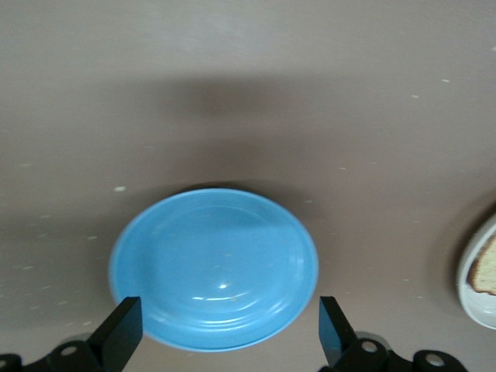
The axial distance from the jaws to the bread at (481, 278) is 7in.
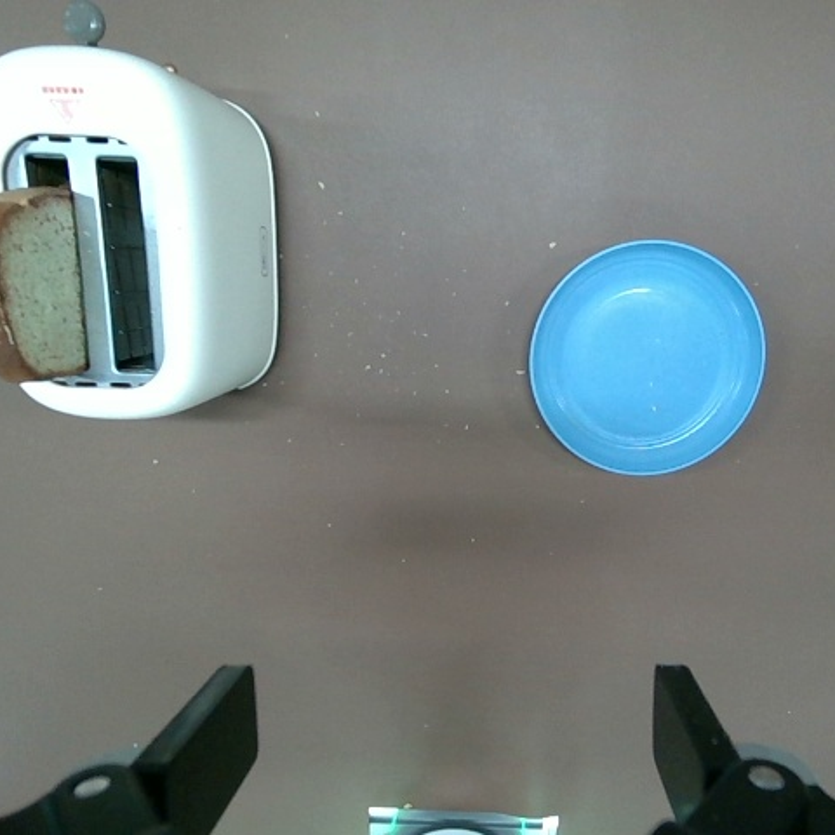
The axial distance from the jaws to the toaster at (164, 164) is 10in.
